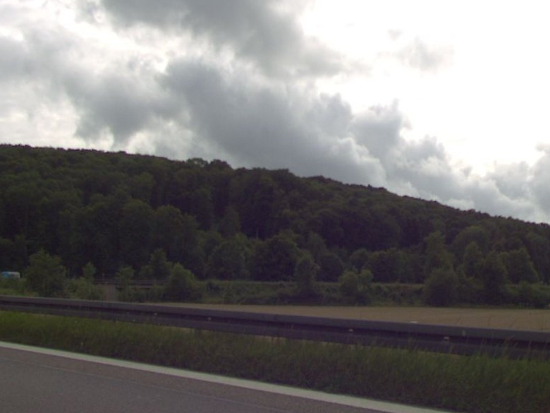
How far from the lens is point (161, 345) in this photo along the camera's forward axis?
995cm

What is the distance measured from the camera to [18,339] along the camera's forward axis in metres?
12.9

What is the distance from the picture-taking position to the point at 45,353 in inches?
454

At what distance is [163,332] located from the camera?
10.3 m

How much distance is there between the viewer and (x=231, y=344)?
947 cm

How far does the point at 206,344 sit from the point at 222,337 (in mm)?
478

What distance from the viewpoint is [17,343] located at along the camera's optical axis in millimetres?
12779

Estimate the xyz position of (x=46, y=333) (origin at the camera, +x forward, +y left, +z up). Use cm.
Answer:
(1234, 393, -212)

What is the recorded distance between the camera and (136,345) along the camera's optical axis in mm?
10453

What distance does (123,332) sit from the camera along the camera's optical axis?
1083 centimetres

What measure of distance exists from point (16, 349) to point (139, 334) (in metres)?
3.01

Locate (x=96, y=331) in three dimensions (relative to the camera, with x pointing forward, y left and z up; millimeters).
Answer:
(11428, 2840, -1935)

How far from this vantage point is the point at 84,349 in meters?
11.3

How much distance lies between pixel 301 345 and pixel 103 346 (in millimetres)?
3745

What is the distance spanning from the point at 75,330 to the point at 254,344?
13.2 ft

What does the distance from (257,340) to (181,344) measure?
3.66ft

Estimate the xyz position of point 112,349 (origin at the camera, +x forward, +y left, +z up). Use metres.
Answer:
(10.81, 2.46, -2.10)
